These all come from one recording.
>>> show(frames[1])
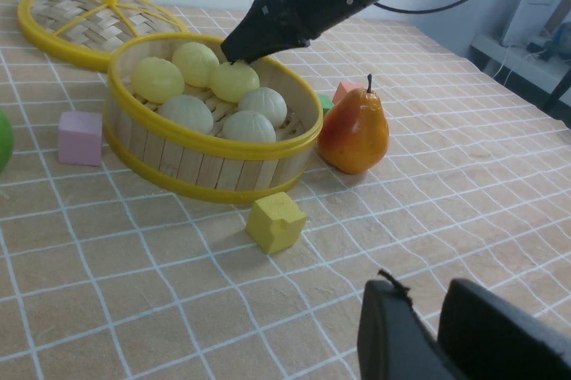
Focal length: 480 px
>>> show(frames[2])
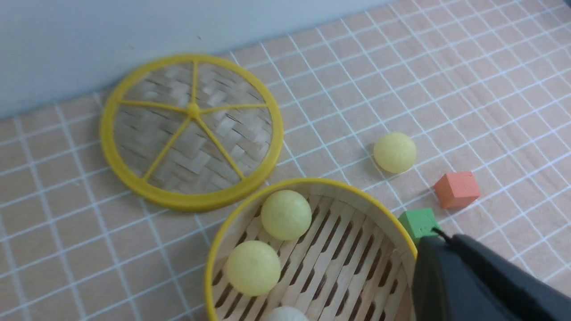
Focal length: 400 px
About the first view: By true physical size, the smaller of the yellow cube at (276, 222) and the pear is the yellow cube.
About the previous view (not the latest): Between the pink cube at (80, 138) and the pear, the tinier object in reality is the pink cube.
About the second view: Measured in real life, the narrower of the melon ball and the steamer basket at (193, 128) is the melon ball.
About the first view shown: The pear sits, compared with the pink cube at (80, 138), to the right in the photo.
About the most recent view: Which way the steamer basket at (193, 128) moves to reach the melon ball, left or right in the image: right.
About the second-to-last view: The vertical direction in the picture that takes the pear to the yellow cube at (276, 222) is down.
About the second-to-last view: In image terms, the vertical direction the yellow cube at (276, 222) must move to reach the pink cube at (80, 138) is up.
